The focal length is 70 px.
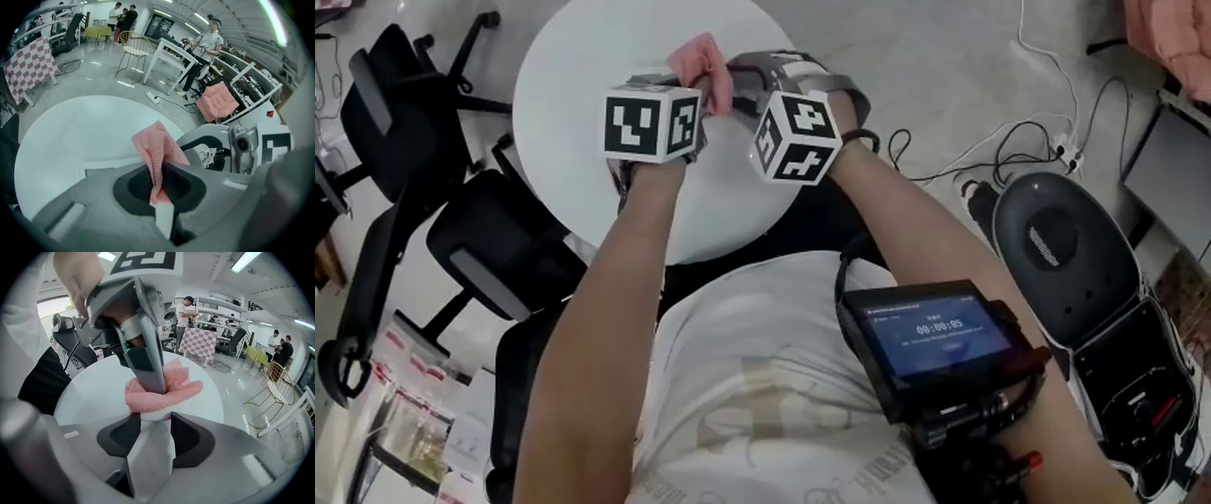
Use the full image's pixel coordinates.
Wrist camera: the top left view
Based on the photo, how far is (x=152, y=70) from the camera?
1.611 metres

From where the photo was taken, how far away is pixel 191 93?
1948 mm

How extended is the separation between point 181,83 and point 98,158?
7.947 feet

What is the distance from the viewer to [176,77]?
2041 mm

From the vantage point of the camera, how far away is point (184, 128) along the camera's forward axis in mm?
1209

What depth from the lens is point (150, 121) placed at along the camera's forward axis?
181mm

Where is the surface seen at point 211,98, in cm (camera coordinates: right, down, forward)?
(113.0, -52.1, 129.6)

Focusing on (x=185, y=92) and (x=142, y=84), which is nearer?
(x=142, y=84)

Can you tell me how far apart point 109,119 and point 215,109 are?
1.662m

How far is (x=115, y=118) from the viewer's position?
14.5 centimetres

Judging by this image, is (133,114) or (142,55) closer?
(133,114)

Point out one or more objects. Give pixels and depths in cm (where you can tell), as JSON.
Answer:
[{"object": "wire chair", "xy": [134, 46]}, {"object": "power strip", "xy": [150, 94], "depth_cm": 115.8}, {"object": "pink cloth", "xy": [156, 145], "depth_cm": 9.1}, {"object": "checkered panel", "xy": [30, 64]}]

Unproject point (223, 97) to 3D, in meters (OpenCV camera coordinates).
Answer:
(1.391, -0.562, 1.216)

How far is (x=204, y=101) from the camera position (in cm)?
116.4

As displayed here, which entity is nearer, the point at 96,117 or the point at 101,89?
the point at 96,117

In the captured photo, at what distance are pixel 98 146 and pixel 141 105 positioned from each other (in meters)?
0.134

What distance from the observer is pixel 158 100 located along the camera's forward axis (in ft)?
3.881

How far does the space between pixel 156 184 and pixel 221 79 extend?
8.609 ft
